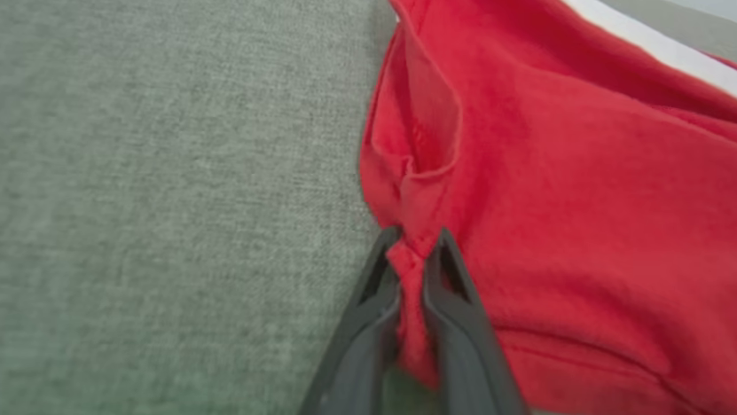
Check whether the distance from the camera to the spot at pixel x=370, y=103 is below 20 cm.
yep

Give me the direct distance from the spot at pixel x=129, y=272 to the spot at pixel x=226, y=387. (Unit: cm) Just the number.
3.1

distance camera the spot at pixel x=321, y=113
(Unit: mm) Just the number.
126

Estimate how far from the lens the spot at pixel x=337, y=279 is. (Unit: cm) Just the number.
9.8

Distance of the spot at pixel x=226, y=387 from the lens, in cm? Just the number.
8.1

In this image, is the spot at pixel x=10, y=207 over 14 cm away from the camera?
nope

